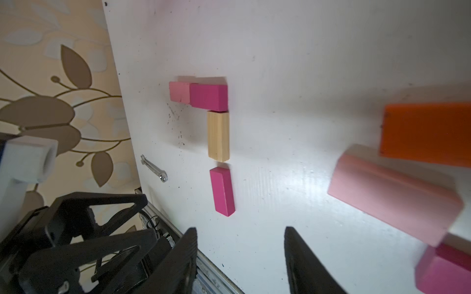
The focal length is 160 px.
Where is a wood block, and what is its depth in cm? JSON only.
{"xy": [218, 118], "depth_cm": 19.8}
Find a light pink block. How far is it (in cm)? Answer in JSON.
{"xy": [417, 206], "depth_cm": 9.5}
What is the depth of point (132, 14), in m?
0.328
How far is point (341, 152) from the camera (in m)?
0.127
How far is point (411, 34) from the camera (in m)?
0.093
